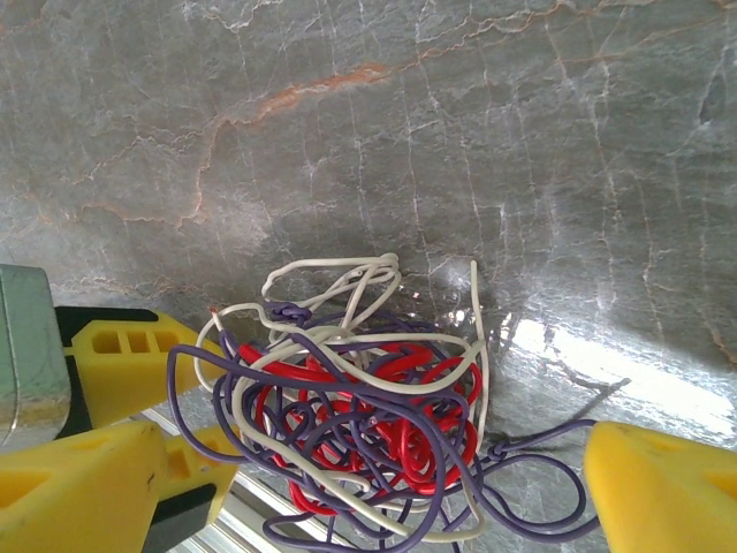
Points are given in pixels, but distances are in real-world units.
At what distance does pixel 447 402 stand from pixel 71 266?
0.24m

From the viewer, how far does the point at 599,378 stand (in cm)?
12.4

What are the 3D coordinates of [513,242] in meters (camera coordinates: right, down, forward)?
(0.039, -0.008, 0.126)

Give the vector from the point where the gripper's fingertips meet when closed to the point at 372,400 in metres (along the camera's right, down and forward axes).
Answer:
(-0.001, -0.001, 0.026)

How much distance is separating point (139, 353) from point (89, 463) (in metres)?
0.11

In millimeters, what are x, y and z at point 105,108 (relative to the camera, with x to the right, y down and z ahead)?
(-124, -76, 206)

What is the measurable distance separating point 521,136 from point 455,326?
0.06 metres

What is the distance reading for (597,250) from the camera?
11.6 centimetres

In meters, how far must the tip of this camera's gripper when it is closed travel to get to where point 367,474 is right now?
0.05

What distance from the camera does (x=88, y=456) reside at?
7.4 cm

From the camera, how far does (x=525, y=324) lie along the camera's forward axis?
13.1cm

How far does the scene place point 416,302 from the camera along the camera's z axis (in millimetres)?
148

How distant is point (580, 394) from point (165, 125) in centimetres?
18.6

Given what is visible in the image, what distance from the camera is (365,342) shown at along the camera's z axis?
0.14 m

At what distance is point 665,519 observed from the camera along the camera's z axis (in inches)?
2.74

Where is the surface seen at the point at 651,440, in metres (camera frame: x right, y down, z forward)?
(0.050, 0.030, 0.080)

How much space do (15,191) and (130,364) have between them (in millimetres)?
187

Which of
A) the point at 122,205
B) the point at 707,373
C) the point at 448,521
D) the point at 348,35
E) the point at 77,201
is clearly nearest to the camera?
the point at 707,373

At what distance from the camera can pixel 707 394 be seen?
11.1cm

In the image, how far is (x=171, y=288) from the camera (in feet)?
0.71

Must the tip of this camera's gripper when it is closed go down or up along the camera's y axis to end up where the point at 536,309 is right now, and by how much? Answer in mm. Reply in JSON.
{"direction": "up", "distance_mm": 25}

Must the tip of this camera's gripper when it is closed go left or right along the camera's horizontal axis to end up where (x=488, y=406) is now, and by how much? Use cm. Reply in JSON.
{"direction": "right", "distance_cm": 3.7}

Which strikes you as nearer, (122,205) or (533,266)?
(533,266)

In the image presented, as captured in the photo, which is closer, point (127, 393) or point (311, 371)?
point (311, 371)

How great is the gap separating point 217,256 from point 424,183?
0.334 ft

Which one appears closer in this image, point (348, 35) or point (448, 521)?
point (348, 35)

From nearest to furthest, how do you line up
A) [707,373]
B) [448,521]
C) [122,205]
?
[707,373] < [448,521] < [122,205]
